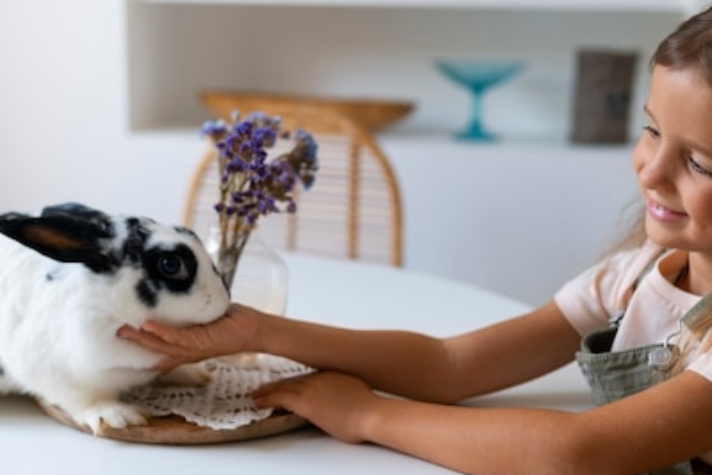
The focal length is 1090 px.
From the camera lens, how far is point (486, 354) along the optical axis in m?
1.15

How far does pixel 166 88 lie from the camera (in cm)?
301

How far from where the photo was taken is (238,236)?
115 cm

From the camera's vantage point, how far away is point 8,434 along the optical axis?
3.29 ft

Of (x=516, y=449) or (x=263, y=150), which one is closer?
(x=516, y=449)

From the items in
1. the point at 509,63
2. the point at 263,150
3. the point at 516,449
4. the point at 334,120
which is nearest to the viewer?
the point at 516,449

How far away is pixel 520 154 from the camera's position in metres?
2.63

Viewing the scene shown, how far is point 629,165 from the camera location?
2597mm

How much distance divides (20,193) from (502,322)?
1.92 metres

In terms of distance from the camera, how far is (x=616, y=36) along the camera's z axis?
9.64 feet

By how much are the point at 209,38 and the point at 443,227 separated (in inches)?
35.4

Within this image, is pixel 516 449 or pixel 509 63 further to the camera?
pixel 509 63

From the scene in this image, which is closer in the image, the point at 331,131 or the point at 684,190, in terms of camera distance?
the point at 684,190

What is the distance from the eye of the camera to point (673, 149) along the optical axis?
1.00m

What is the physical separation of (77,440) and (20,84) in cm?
196

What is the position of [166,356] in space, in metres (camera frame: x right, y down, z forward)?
(-0.18, 0.11, 1.03)

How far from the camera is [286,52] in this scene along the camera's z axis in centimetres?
306

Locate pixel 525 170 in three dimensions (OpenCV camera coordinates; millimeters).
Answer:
(407, -160, 2629)

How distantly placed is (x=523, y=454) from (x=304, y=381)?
245 mm

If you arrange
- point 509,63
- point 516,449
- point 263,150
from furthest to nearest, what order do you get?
point 509,63 > point 263,150 > point 516,449

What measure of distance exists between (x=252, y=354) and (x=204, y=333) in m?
0.15

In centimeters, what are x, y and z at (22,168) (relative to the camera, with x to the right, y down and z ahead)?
(-85, -17, 281)

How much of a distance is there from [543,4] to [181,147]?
3.06 ft
